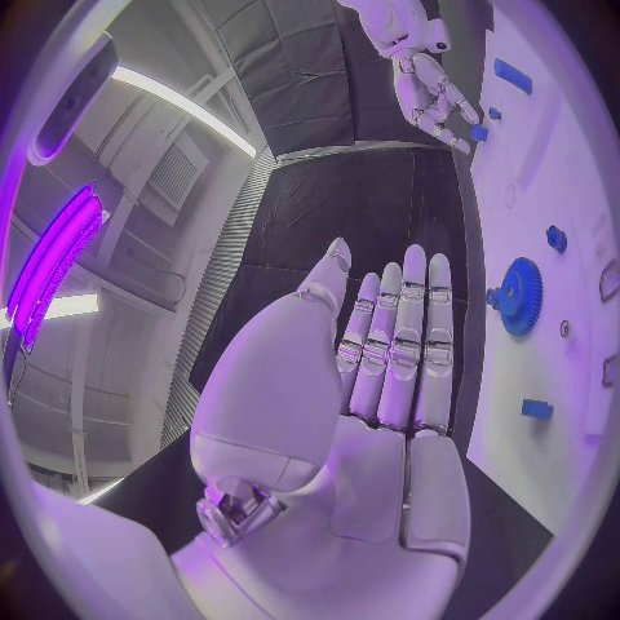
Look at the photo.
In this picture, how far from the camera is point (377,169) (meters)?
Roughly 0.84 m.
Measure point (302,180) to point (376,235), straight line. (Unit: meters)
roughly 0.66 m
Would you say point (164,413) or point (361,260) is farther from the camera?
Point (164,413) is the farther one.
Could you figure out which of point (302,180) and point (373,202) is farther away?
Point (302,180) is deeper.
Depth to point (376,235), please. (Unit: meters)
It's roughly 0.74 m from the lens.
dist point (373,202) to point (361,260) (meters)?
Just about 0.28 m.
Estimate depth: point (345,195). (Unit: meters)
Somewhere near 0.88 m.
